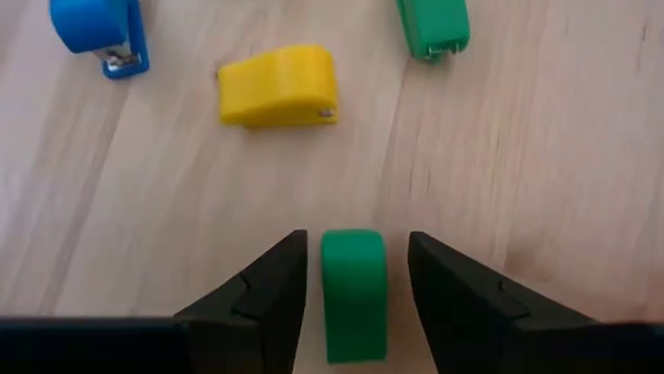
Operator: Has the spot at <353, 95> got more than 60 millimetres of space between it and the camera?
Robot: Yes
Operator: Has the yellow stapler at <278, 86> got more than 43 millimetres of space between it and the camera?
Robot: Yes
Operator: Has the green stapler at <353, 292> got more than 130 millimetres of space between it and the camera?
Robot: No
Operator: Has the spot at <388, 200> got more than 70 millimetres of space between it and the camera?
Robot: Yes
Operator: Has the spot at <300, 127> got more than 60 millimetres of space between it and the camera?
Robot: Yes
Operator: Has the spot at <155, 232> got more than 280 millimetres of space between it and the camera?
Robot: No
